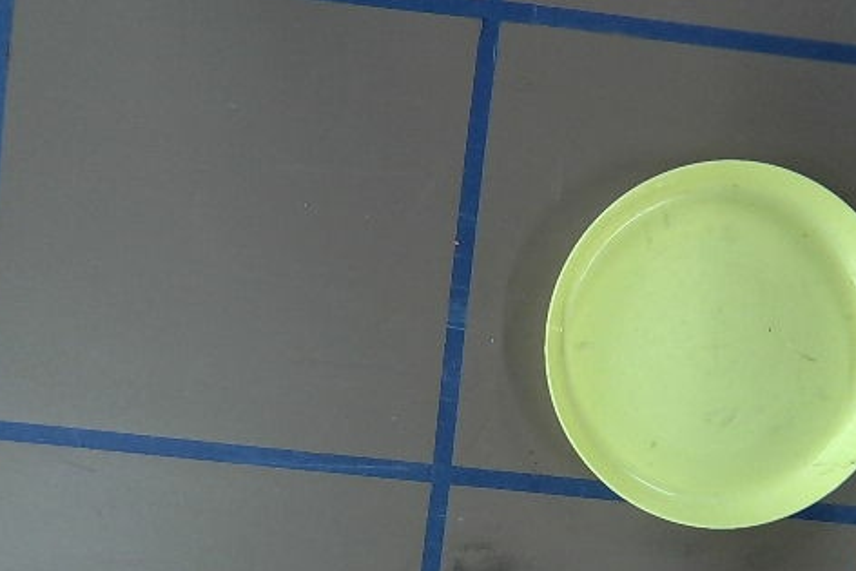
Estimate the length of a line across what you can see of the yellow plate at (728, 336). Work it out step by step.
Real size ≈ 18.4 cm
Edge pixels: (726, 160), (726, 526)
Size in pixels = 526 − 160 = 366 px
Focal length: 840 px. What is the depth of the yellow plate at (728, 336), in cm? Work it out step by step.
Distance from the camera = focal length × real size ÷ size in pixels = 840 × 18.4 ÷ 366 = 42.2 cm
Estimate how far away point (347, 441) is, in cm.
43.4
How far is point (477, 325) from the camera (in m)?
0.432
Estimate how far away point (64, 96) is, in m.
0.416
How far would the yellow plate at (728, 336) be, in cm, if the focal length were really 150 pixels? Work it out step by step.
Distance from the camera = focal length × real size ÷ size in pixels = 150 × 18.4 ÷ 366 = 7.5 cm
